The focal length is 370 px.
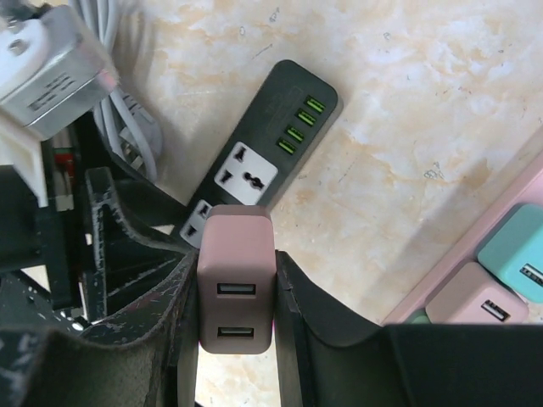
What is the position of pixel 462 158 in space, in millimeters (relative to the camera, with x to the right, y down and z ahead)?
(124, -29, 244)

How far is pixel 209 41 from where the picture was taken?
27.4 cm

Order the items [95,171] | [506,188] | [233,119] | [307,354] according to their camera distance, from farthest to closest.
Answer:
[233,119] > [506,188] > [95,171] > [307,354]

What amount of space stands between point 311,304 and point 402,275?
0.635ft

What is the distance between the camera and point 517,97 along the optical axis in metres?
0.232

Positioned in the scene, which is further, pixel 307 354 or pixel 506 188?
pixel 506 188

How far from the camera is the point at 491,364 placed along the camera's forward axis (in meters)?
0.033

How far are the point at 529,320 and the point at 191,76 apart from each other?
0.958 ft

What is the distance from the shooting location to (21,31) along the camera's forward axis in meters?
0.131

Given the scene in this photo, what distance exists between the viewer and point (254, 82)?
0.270 m

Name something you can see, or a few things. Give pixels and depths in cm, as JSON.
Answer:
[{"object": "black strip", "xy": [265, 161], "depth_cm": 24.4}, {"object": "pink plug", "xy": [235, 292], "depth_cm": 11.9}]

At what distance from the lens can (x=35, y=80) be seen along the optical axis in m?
0.126

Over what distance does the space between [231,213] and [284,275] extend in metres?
0.042

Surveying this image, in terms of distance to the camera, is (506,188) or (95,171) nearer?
(95,171)

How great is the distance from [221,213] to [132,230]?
0.058 meters

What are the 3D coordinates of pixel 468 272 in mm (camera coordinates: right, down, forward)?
(107, 38, 204)

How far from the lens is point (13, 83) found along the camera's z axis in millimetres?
123

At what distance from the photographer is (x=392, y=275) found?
10.41 inches
